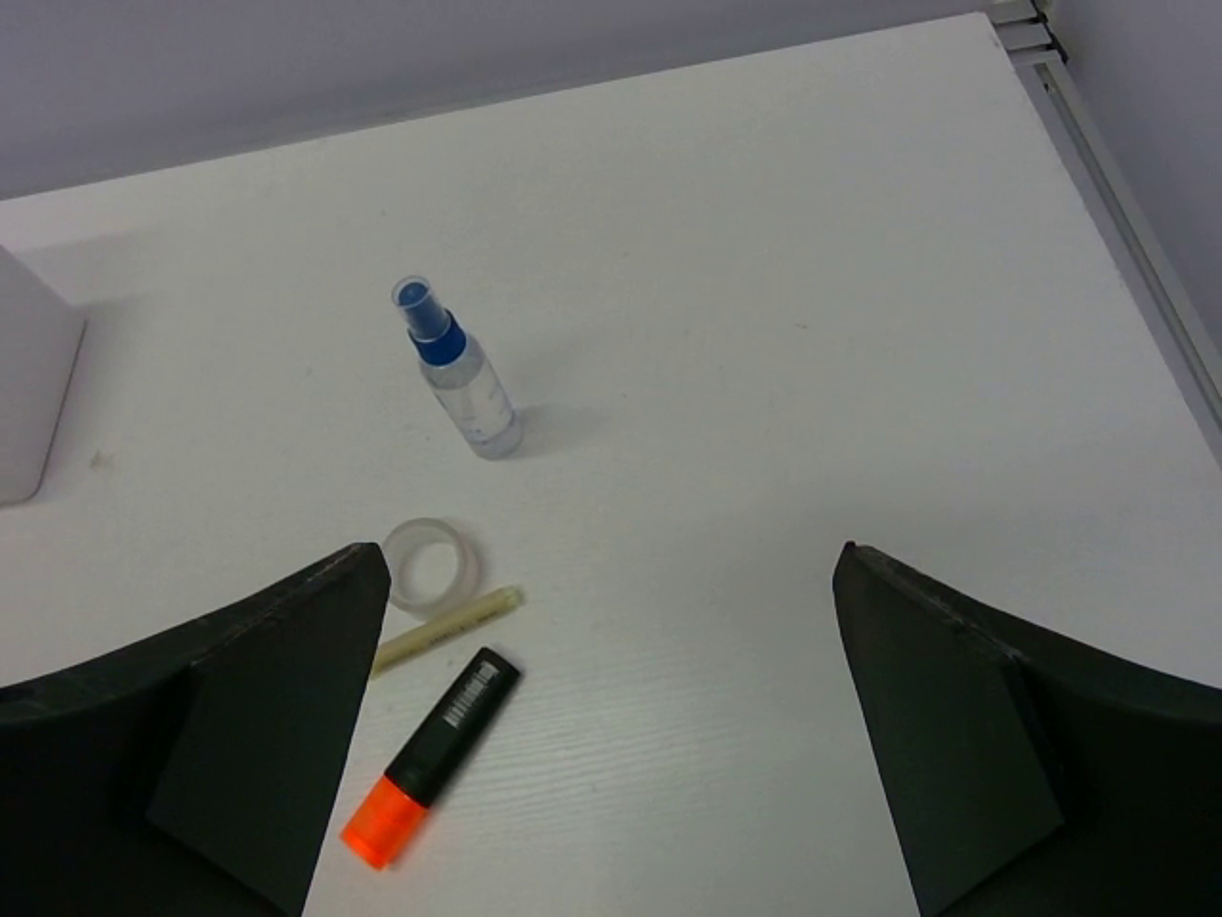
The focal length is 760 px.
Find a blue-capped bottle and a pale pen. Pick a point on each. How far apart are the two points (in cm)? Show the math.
Blue-capped bottle: at (464, 379), depth: about 35.4 cm
Pale pen: at (443, 625), depth: about 37.6 cm
Gap across the image: about 12.2 cm
Depth gap = 37.6 - 35.4 = 2.2 cm
Total distance = sqrt(gap across the image^2 + depth gap^2) = sqrt(12.2^2 + 2.2^2) = 12.4 cm
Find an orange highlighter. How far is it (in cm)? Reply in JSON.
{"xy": [430, 755], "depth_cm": 34.3}
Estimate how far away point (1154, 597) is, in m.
0.34
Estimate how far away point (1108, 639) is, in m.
0.33
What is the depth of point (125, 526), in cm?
44.1
